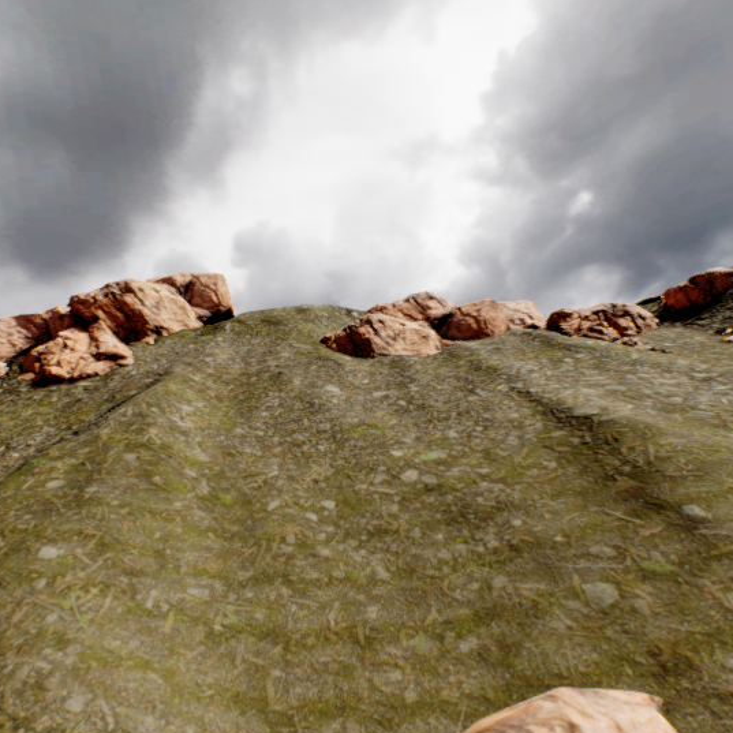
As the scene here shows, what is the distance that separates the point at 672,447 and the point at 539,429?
314 inches

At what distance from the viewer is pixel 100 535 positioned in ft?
70.2

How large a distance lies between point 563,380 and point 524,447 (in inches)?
465

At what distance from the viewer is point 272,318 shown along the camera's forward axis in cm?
7669

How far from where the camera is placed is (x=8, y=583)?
1771cm

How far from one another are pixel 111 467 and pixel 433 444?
73.1 ft

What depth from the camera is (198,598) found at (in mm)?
19082

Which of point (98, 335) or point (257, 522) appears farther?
point (98, 335)

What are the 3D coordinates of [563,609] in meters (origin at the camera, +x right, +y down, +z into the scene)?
(7.44, 9.30, 17.12)

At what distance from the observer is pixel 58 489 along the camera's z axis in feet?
83.9

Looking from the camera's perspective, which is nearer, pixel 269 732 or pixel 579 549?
pixel 269 732

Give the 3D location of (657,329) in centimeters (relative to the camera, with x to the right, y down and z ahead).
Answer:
(3551, -444, 5614)

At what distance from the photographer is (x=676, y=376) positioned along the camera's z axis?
37762 mm

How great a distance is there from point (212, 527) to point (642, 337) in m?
50.4

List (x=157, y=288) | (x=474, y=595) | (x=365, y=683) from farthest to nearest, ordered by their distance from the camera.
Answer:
(x=157, y=288) > (x=474, y=595) > (x=365, y=683)

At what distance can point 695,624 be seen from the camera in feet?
50.2

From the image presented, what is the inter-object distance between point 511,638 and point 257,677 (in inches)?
371

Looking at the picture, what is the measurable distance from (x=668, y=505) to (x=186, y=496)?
25.9 meters

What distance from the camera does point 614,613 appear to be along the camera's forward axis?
16442 millimetres

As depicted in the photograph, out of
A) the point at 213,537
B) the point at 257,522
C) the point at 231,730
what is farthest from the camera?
the point at 257,522

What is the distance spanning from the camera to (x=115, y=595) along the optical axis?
17.8 m

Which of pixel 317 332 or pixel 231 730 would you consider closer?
pixel 231 730

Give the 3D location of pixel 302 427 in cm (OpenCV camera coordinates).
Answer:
(-564, 536, 3737)
